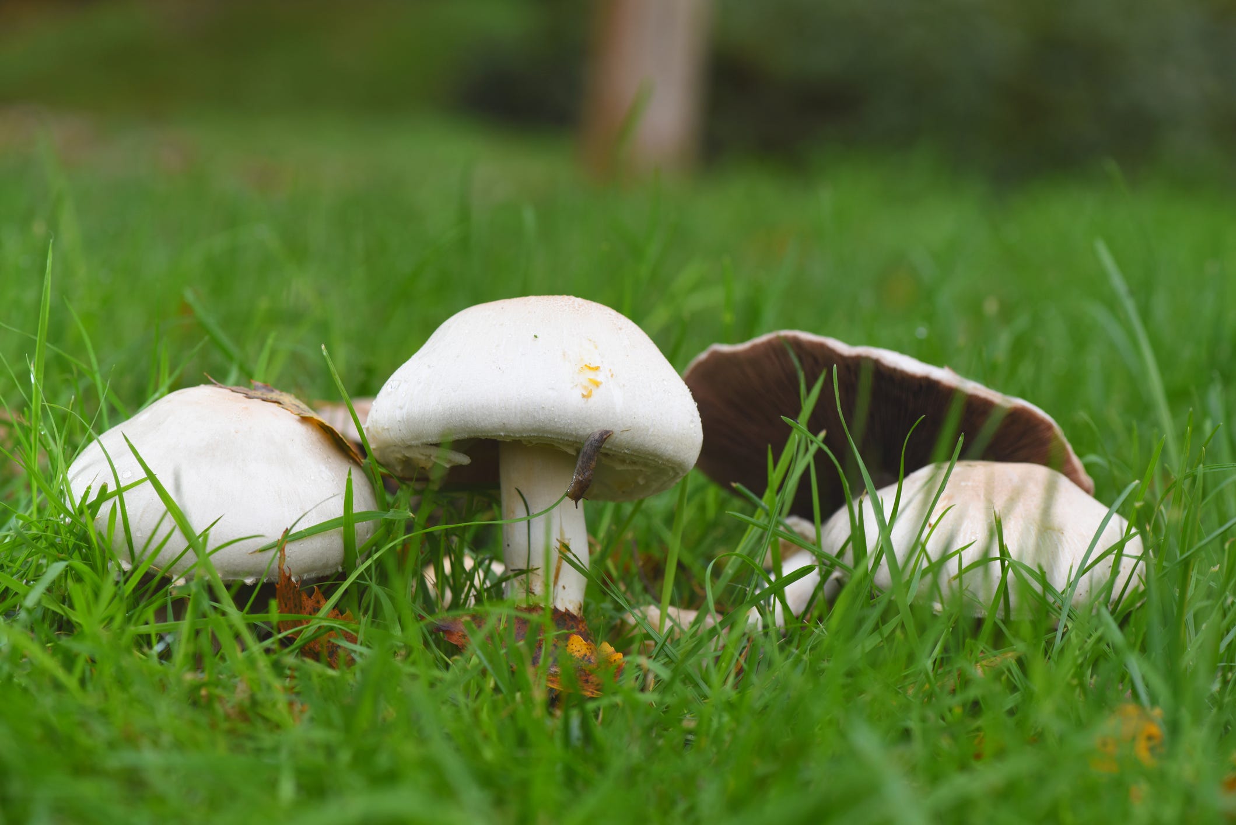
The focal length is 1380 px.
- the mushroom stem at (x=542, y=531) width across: 0.8 inches
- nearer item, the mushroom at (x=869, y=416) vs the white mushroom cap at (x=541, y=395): the white mushroom cap
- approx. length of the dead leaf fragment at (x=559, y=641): 1.8 inches
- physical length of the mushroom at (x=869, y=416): 4.3 inches
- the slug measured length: 0.7 inches
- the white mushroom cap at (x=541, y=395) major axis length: 2.9 inches
